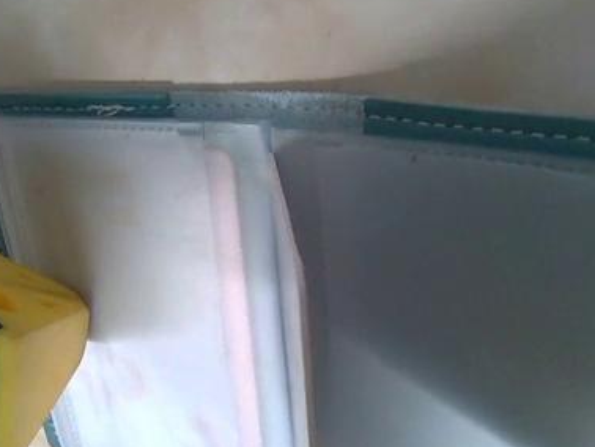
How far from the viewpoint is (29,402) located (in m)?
0.117

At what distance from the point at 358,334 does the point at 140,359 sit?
0.054 meters

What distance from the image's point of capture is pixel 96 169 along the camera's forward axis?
0.426 feet

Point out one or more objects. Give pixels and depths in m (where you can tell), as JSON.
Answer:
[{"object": "pale pink card", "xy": [224, 285], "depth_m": 0.125}, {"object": "clear leaf", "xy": [293, 350]}]

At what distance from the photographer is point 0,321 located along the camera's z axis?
0.108m

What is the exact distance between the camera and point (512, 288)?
10.5cm

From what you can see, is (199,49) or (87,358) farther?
(87,358)

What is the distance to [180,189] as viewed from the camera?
0.123 m

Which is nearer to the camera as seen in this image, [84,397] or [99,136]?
[99,136]

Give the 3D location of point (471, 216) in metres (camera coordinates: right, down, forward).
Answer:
(0.029, -0.001, 0.103)

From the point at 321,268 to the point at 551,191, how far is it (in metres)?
0.043

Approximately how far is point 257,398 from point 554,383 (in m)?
0.061

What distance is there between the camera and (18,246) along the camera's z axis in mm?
147

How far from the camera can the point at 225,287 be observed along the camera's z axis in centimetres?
12.5

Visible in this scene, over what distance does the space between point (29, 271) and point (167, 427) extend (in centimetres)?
4.8

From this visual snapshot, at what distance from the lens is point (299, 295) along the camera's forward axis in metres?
0.117

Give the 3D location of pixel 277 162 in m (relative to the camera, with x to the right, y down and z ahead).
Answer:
(-0.004, -0.011, 0.113)

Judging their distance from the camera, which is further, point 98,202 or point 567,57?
point 98,202
